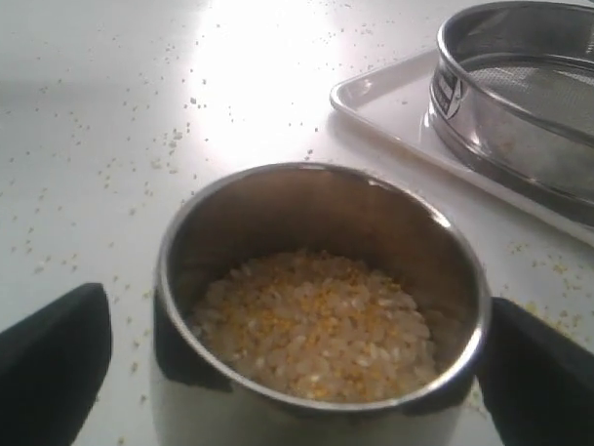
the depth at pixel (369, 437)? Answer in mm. 83 millimeters
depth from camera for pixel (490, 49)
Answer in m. 0.371 meters
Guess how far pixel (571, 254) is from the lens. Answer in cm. 23.5 centimeters
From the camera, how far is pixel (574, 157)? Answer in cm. 23.3 centimeters
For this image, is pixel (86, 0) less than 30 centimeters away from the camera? No
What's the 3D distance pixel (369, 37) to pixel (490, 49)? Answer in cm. 11.7 centimeters
